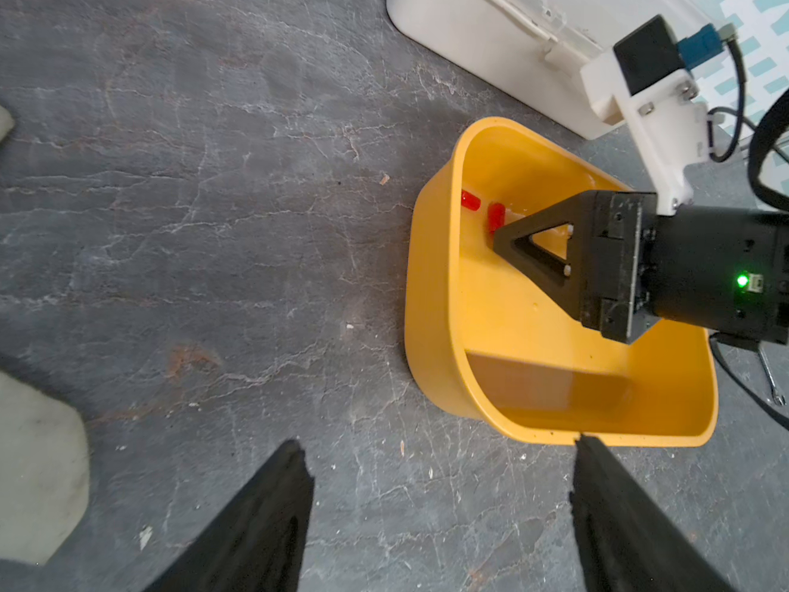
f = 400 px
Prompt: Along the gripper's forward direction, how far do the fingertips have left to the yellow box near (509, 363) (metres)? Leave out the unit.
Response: 0.140

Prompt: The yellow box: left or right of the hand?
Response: right

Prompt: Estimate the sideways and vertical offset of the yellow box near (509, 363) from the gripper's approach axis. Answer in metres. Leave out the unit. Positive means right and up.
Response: [0.051, -0.102]

